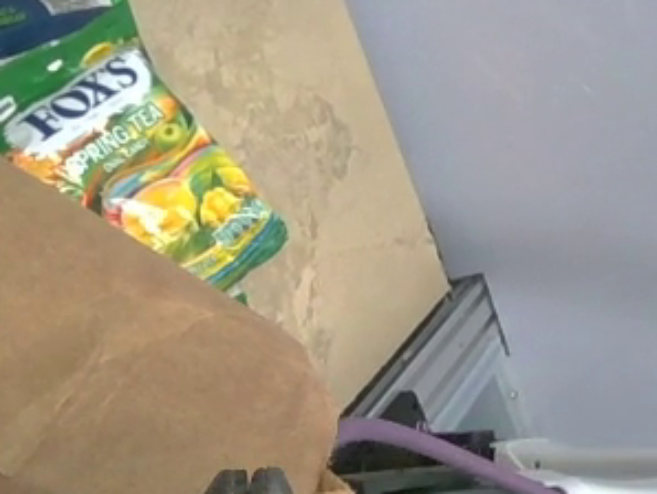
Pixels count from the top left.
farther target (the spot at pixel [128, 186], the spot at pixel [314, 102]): The spot at pixel [314, 102].
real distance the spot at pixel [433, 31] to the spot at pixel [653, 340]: 37.0 centimeters.
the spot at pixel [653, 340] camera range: 85.4 centimeters.
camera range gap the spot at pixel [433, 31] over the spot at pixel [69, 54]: 35.6 centimeters.
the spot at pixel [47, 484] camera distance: 14.8 centimeters.
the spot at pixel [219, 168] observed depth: 51.8 centimeters.
